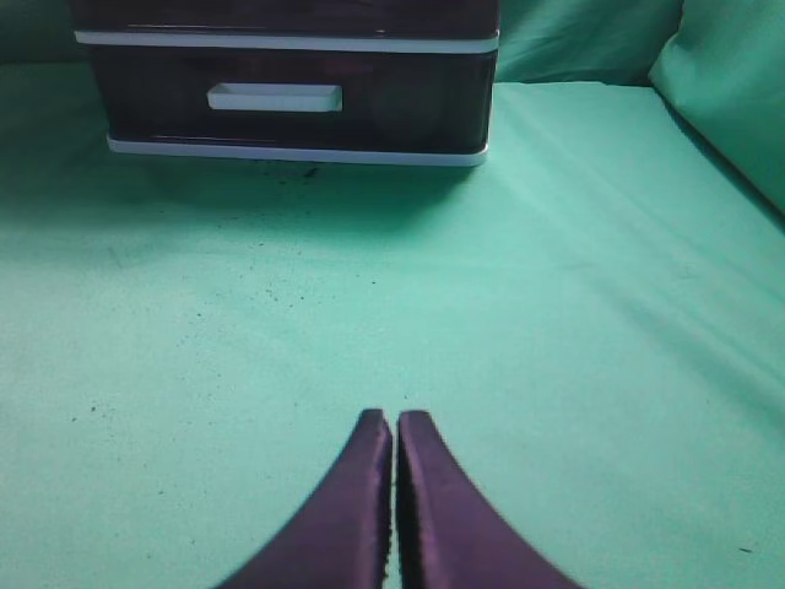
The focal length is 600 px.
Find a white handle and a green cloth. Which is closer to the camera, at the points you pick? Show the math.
White handle: at (225, 97), depth ≈ 46.1 cm
Green cloth: at (720, 70), depth ≈ 51.8 cm
Comparison: 46.1 < 51.8
Closer: white handle
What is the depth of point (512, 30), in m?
0.654
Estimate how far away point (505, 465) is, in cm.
27.5
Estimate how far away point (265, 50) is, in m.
0.460
